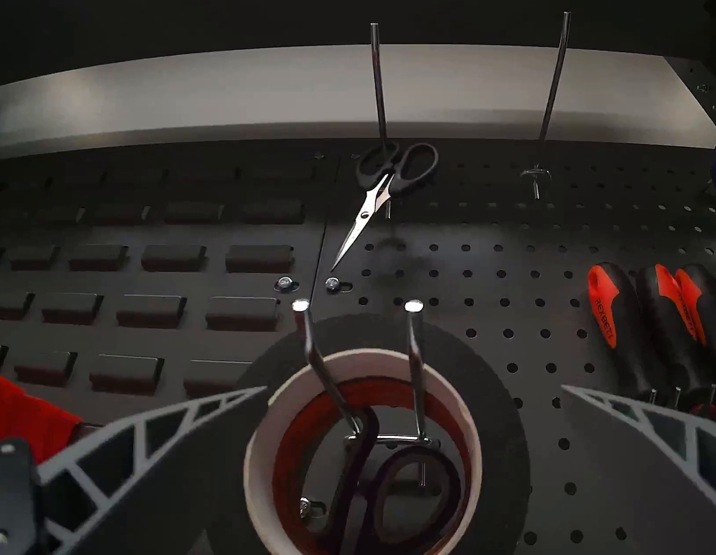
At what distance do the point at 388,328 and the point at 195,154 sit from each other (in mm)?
353

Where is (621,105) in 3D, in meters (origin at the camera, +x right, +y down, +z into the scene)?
(0.418, -0.280, 0.612)

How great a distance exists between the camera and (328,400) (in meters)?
0.185

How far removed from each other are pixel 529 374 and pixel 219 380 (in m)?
0.199

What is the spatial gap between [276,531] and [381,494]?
0.209 feet

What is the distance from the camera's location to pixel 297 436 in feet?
0.598

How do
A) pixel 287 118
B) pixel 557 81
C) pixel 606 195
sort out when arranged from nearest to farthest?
1. pixel 557 81
2. pixel 606 195
3. pixel 287 118

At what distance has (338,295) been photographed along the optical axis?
31.6cm

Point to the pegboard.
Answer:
[540,479]

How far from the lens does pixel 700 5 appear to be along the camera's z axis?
410 millimetres

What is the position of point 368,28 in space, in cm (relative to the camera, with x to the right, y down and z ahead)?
(0.8, -31.0, 51.4)

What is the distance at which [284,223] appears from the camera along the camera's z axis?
1.200ft

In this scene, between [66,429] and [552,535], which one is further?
[66,429]

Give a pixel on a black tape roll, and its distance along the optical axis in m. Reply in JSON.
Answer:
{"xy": [492, 423], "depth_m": 0.142}

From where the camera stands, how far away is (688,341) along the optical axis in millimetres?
226

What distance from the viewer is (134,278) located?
34.7cm

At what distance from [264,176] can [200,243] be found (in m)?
0.089

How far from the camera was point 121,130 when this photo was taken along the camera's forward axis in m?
0.705

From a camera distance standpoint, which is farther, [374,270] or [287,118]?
[287,118]
